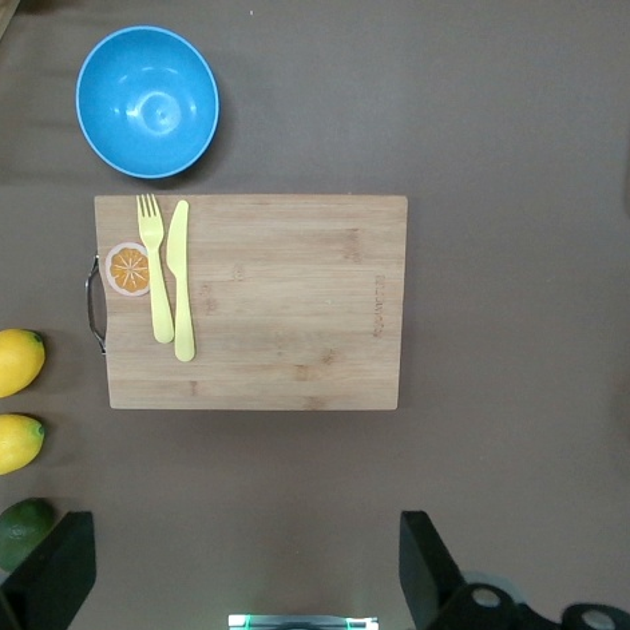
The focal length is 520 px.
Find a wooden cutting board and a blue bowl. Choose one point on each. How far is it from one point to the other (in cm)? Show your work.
Wooden cutting board: at (277, 308), depth ~ 56.3 cm
Blue bowl: at (146, 100), depth ~ 51.9 cm
Gap in the image plane ~ 24.6 cm
Depth gap = 56.3 - 51.9 = 4.4 cm
Total distance = sqrt(gap in the image plane**2 + depth gap**2) = sqrt(24.6**2 + 4.4**2) = 25.0 cm
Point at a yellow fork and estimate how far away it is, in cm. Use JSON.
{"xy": [154, 274], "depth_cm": 54.8}
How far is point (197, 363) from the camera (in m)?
0.578
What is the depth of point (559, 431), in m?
0.606
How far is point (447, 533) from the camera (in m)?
0.634
